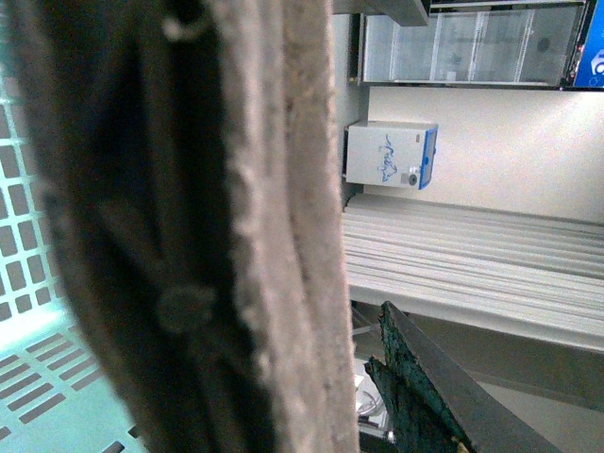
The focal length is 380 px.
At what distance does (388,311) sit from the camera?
9.1cm

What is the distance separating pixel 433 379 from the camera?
0.069m

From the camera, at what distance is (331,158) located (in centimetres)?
8.3

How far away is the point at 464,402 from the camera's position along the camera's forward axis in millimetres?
65

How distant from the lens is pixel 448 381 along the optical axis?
0.228 ft

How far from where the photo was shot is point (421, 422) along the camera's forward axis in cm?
7.4

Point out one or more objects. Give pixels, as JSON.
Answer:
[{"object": "blurred beige strip", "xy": [284, 237]}]
